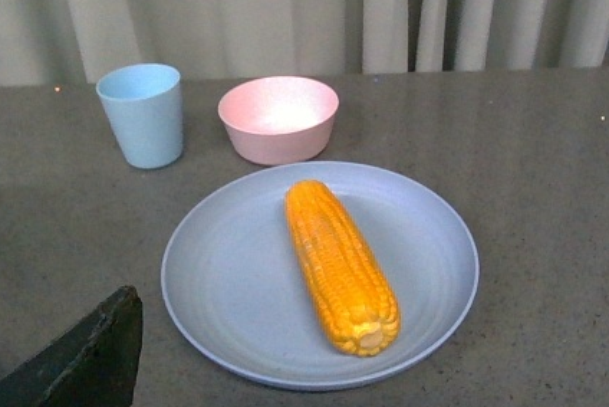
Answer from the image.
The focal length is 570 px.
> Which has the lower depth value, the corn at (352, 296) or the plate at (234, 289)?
the corn
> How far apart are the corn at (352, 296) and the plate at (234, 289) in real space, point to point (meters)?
about 0.103 m
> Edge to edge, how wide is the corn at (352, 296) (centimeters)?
about 4.9 cm
